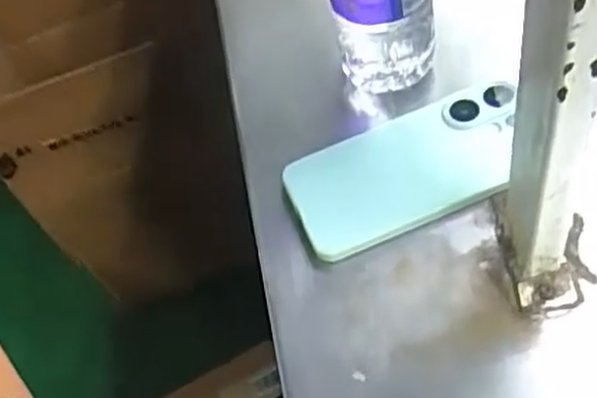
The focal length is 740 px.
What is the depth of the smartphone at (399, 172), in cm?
45.3
